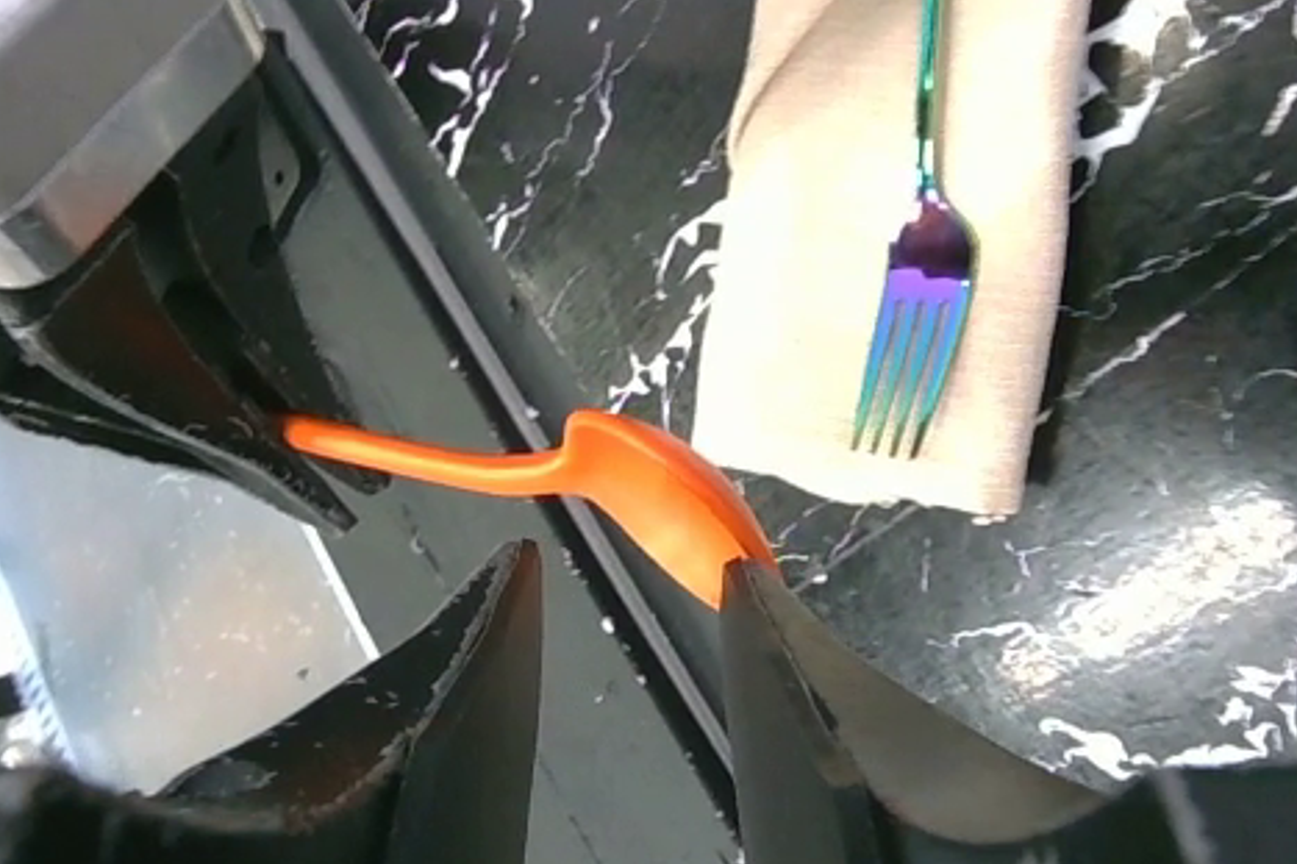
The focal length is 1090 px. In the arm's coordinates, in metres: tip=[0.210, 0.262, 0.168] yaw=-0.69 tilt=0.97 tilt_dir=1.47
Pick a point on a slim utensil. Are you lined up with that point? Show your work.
Slim utensil: at (929, 290)
Spot straight below the gripper: (691, 546)
Offset right in the picture ≈ -0.018 m (measured parallel to the ground, though from here the point appears right of the landing spot)
Offset up in the picture ≈ 0.039 m
Picture right, in the arm's axes = (cos(yaw), sin(yaw)) = (cos(-0.69), sin(-0.69)) = (0.771, -0.637)
Picture up, in the arm's axes = (-sin(yaw), cos(yaw)) = (0.637, 0.771)
Move = offset right * picture right + offset up * picture up = -0.018 * (0.771, -0.637) + 0.039 * (0.637, 0.771) = (0.011, 0.042) m
Target = tip + move = (0.210, 0.262) + (0.011, 0.042) = (0.221, 0.304) m
Distance to move = sqrt(0.011^2 + 0.042^2) = 0.043 m
Lined up (within 0.02 m)? 0.043 >= 0.02, so no
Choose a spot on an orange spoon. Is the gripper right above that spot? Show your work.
Orange spoon: at (673, 504)
Spot straight below the gripper: (691, 546)
Offset right in the picture ≈ -0.002 m
Offset up in the picture ≈ 0.006 m
Picture right, in the arm's axes = (cos(yaw), sin(yaw)) = (cos(-0.69), sin(-0.69)) = (0.771, -0.637)
Picture up, in the arm's axes = (-sin(yaw), cos(yaw)) = (0.637, 0.771)
Move = offset right * picture right + offset up * picture up = -0.002 * (0.771, -0.637) + 0.006 * (0.637, 0.771) = (0.002, 0.006) m
Target = tip + move = (0.210, 0.262) + (0.002, 0.006) = (0.212, 0.268) m
Distance to move = sqrt(0.002^2 + 0.006^2) = 0.006 m
Lined up (within 0.02 m)? 0.006 < 0.02, so yes
